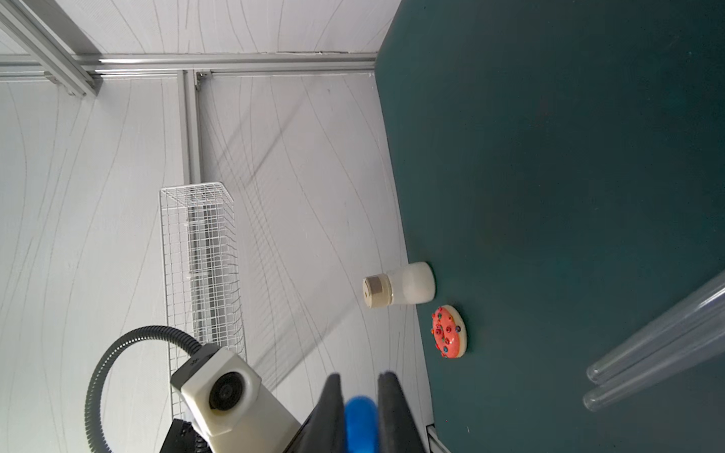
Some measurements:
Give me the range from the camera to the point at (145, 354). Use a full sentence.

The point at (145, 354) is at a depth of 58 cm.

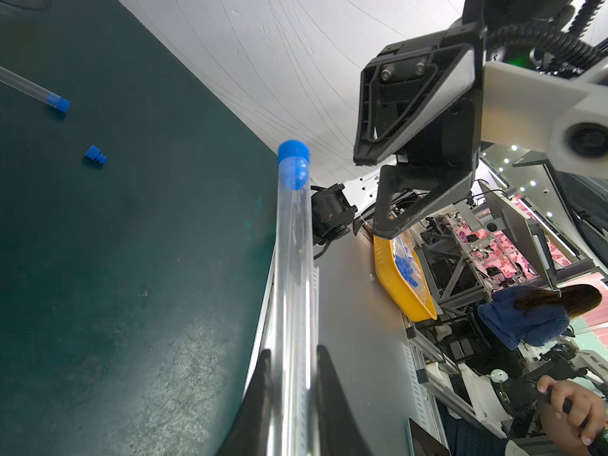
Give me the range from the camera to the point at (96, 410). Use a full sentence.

The point at (96, 410) is at a depth of 21 cm.

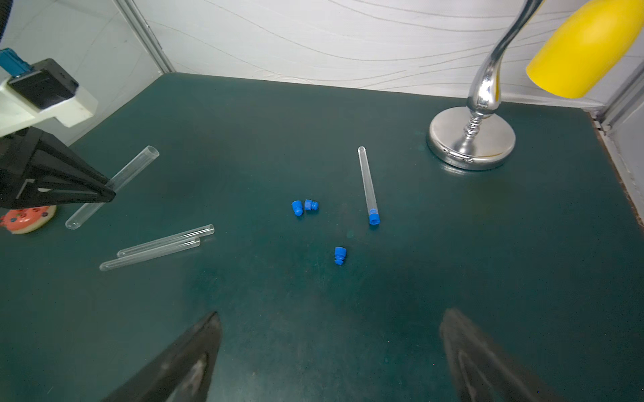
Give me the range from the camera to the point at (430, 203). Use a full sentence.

The point at (430, 203) is at a depth of 36 cm.

